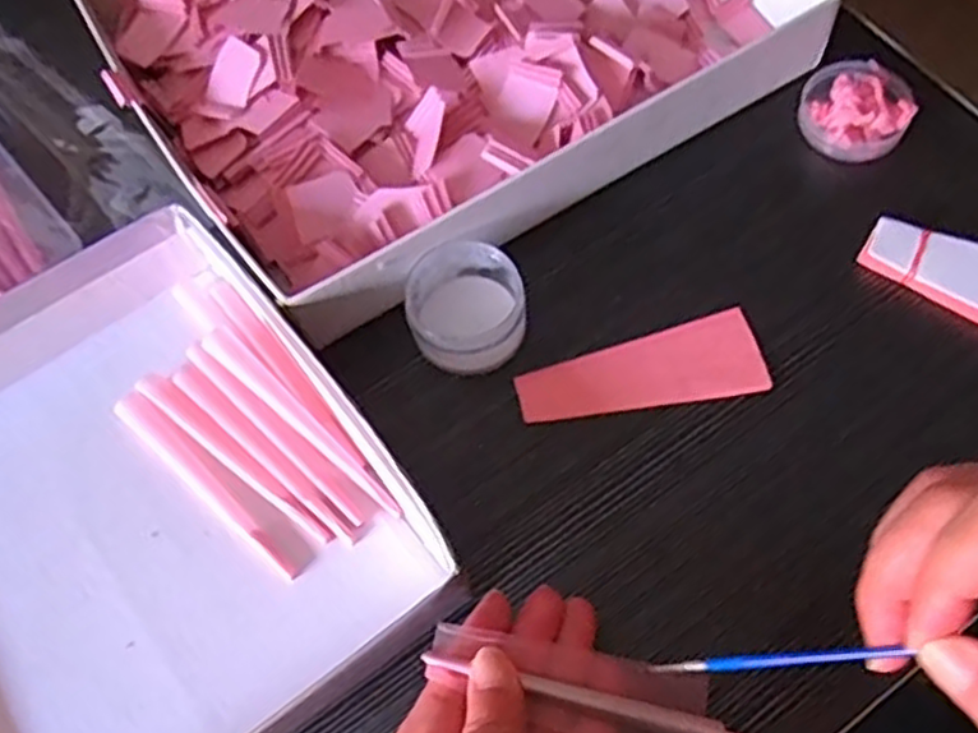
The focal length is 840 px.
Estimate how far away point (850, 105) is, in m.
0.393
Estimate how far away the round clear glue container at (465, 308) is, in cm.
36.7
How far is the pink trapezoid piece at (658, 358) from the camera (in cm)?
37.0
